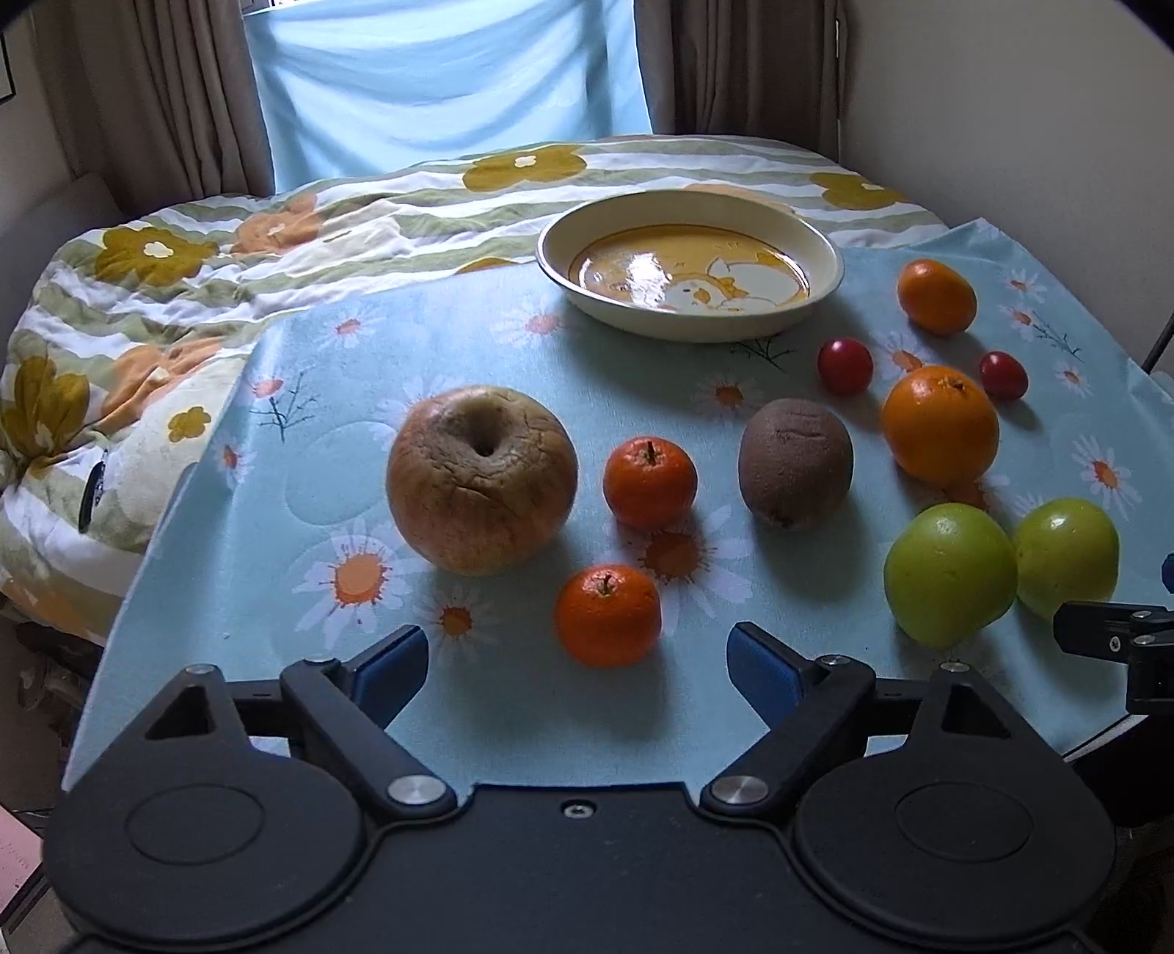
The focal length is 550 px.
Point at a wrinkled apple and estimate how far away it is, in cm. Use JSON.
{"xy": [481, 487], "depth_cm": 17.4}
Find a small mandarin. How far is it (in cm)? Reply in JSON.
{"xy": [608, 615], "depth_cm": 17.4}
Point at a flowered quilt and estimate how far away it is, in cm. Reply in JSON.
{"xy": [183, 243], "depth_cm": 91.3}
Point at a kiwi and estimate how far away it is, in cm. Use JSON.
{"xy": [795, 464], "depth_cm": 19.8}
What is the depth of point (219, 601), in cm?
21.7
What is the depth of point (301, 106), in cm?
111.1
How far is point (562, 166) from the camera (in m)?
0.97
